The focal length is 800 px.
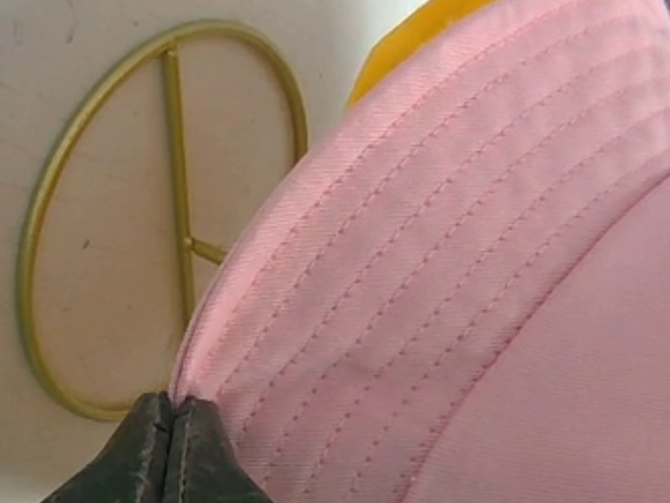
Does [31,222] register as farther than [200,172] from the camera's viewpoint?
No

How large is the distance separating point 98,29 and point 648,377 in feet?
0.52

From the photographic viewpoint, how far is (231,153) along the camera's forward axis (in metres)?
0.29

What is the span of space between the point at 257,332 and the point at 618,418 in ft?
0.23

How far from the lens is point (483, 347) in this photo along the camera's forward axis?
162 millimetres

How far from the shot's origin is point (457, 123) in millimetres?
163

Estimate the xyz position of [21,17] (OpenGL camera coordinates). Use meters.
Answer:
(-0.077, 0.058, -0.193)

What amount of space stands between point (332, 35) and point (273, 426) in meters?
0.21

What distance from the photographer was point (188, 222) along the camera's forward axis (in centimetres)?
27.9

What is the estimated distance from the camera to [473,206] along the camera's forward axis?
0.540ft

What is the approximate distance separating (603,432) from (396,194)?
0.193ft

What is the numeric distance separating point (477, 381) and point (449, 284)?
20 mm

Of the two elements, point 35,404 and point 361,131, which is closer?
point 361,131

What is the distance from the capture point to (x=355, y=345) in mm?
153

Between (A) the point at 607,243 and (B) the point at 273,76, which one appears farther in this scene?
(B) the point at 273,76

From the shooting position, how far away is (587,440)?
0.506ft

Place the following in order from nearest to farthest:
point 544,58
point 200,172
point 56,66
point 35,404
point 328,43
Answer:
point 544,58 < point 56,66 < point 35,404 < point 200,172 < point 328,43

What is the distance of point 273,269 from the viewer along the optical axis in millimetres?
146

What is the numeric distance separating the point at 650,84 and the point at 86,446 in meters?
0.21

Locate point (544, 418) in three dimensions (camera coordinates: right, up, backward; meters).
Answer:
(0.039, -0.032, -0.156)

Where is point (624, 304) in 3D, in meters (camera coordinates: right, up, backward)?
(0.057, -0.011, -0.169)

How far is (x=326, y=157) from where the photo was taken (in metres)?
0.15

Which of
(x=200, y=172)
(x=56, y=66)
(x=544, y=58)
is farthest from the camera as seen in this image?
(x=200, y=172)
